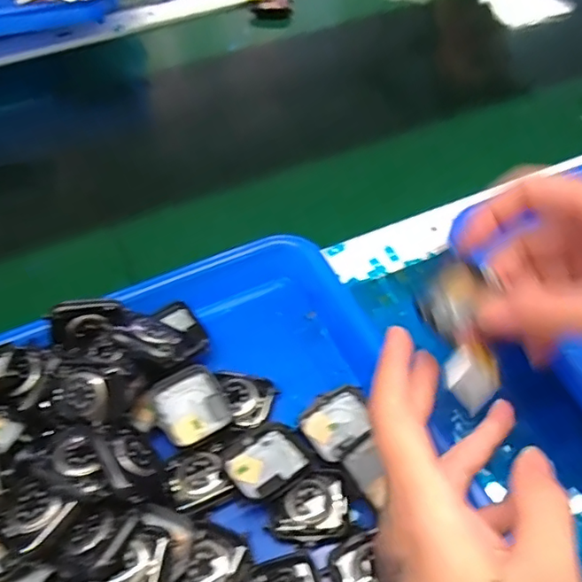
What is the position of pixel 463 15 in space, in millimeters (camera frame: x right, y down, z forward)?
(381, -607, 1226)

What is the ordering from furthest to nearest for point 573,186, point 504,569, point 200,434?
point 200,434 > point 573,186 > point 504,569

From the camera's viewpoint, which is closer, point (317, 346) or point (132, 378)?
point (132, 378)

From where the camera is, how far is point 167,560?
0.262m

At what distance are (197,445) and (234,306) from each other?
0.308 ft

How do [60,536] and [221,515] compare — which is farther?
[221,515]

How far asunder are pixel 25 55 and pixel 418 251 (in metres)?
0.495

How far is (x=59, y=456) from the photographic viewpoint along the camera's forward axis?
276 millimetres

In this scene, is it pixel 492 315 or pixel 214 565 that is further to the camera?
pixel 214 565

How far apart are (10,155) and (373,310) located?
91.6 cm

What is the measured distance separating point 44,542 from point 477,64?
133.9 centimetres

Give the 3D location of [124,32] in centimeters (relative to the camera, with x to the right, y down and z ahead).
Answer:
(-18.8, -29.2, 63.3)

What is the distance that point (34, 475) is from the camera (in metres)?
0.275

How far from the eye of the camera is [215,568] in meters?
0.279

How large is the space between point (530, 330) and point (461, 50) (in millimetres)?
1228

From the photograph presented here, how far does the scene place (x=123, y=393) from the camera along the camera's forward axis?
30.8 centimetres

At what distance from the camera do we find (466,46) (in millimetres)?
1278

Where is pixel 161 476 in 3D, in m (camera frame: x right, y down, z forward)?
(-0.070, 0.100, 0.301)

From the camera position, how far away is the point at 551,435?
326 millimetres

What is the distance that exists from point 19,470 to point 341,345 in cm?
19.3

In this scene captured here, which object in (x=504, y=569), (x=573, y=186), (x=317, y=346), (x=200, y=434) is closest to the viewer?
(x=504, y=569)

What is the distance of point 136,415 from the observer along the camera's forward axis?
325mm

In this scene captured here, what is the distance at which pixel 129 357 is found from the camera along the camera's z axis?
316 millimetres
